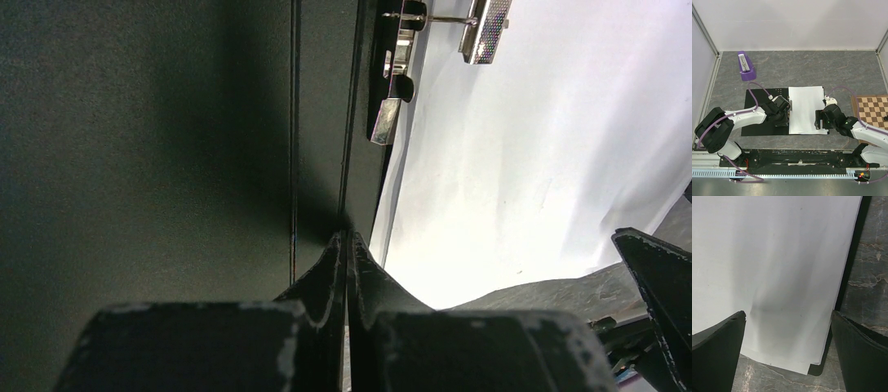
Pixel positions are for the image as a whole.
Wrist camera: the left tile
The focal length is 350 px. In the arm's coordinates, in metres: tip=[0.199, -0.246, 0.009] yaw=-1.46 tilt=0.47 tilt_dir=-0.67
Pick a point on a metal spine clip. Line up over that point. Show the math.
Metal spine clip: pixel (391, 114)
Spot straight below the gripper: (346, 240)
Gap right in the image: about 0.014 m
Gap up in the image: about 0.055 m
Image right, in the arm's axes = (cos(yaw), sin(yaw)) = (cos(-1.46), sin(-1.46)) = (0.111, -0.994)
Image up, in the arm's axes = (-sin(yaw), cos(yaw)) = (0.994, 0.111)
Move = gap right * image right + gap up * image up = 0.014 * (0.111, -0.994) + 0.055 * (0.994, 0.111) = (0.056, -0.008) m
New position = tip + move = (0.199, -0.246) + (0.056, -0.008) = (0.255, -0.254) m
Length of the move = sqrt(0.056^2 + (-0.008)^2) = 0.057 m
Lined up to begin with (within 0.02 m)? 0.057 >= 0.02, so no
